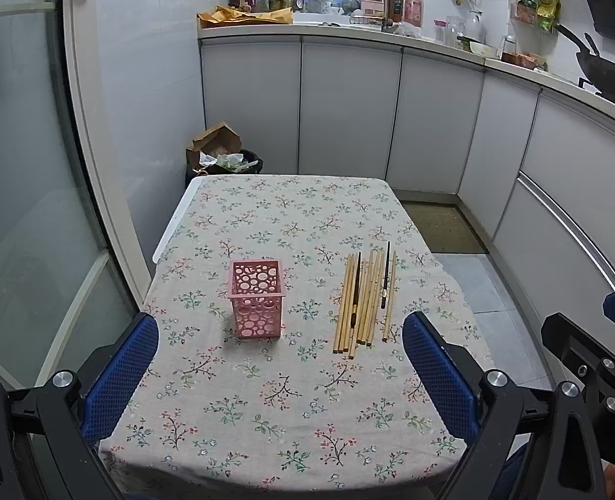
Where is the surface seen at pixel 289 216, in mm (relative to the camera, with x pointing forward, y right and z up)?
(720, -42, 80)

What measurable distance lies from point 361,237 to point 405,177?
2.608 feet

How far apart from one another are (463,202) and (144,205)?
1.36 meters

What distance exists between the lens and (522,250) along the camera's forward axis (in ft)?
2.93

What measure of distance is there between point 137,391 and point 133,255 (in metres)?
0.23

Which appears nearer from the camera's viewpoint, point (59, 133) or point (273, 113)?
point (59, 133)

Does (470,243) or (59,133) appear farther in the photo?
(470,243)

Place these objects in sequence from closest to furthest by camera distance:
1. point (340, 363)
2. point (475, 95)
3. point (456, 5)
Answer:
point (340, 363) → point (475, 95) → point (456, 5)

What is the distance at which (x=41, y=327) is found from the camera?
236mm

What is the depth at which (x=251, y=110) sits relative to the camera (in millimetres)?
1125

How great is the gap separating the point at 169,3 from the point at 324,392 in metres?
1.06

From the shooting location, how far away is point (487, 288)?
100.6 centimetres

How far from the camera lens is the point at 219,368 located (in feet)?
1.32

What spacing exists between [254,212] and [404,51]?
0.90 meters

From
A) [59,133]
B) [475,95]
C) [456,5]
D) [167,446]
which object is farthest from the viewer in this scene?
[456,5]

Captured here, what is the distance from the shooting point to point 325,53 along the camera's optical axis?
0.98 metres

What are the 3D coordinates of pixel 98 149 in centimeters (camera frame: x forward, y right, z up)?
(32.5, -28.4, 13.5)

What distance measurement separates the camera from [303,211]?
29.14 inches

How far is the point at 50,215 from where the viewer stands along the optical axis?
26.2cm

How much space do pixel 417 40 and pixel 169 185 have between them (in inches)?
42.47

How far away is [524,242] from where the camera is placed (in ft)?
2.88

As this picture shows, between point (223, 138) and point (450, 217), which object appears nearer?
point (223, 138)

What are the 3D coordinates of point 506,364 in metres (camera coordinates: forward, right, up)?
(0.748, 0.630, -0.364)
